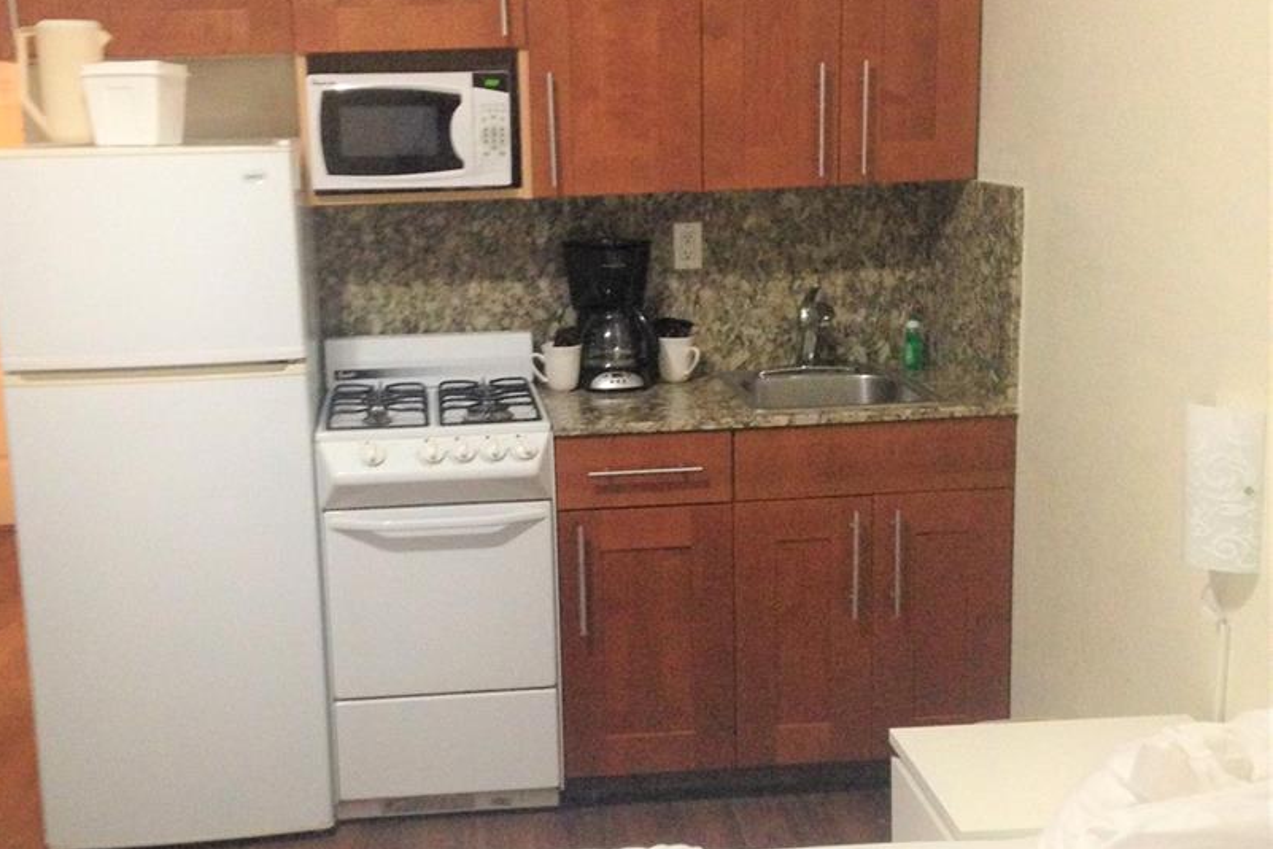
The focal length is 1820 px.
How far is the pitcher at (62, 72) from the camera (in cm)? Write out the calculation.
Edge pixels: (62, 19), (62, 146)
Physical size ≈ 25.8 cm
Apparent size = 146 − 19 = 127 px
Distance = focal length × physical size ÷ apparent size = 1820 × 25.8 ÷ 127 = 369.7 cm
